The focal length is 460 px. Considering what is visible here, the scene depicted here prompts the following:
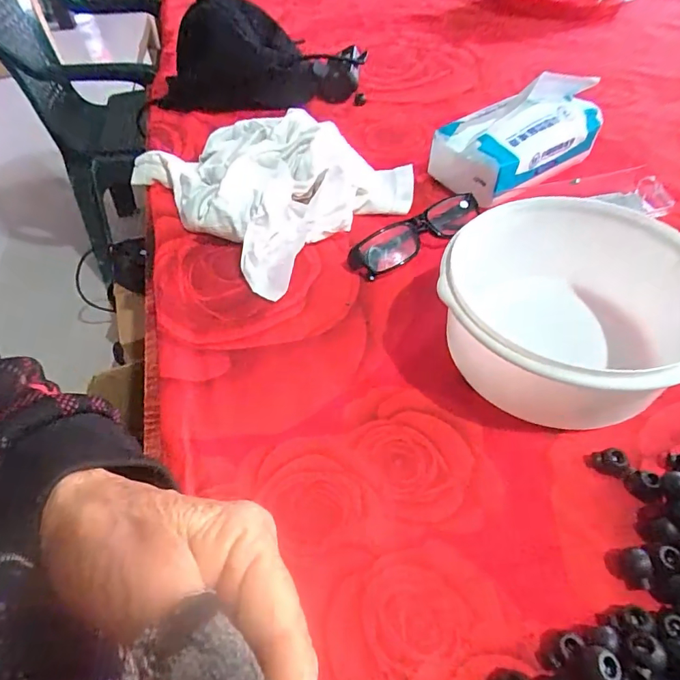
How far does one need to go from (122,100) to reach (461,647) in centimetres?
122.5

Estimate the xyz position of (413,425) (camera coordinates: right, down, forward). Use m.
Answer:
(0.050, 0.057, 0.311)

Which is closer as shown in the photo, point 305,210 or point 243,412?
point 243,412

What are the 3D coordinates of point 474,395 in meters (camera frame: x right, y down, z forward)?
(0.093, 0.039, 0.321)

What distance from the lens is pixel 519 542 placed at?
10.19 inches

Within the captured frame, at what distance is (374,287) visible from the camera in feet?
1.309

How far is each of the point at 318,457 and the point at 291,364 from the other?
8.0cm

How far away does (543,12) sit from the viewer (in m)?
0.890

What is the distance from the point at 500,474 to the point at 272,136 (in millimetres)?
402

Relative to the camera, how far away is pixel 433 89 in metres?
0.685

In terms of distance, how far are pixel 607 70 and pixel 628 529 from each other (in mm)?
741

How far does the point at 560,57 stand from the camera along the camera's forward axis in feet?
2.350

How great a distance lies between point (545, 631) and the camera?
9.10 inches

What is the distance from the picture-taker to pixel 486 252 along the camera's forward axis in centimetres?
35.8

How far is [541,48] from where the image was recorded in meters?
0.727

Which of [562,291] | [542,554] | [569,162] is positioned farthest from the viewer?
[569,162]

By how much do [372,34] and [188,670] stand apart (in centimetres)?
97.8

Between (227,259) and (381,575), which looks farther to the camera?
(227,259)

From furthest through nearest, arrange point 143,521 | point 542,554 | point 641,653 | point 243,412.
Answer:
point 243,412, point 542,554, point 641,653, point 143,521

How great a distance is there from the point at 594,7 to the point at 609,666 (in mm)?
1108

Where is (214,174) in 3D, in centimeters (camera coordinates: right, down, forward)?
(-12.8, -16.9, 47.0)

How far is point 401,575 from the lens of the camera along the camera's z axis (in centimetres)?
24.9

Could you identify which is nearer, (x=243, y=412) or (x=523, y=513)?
(x=523, y=513)
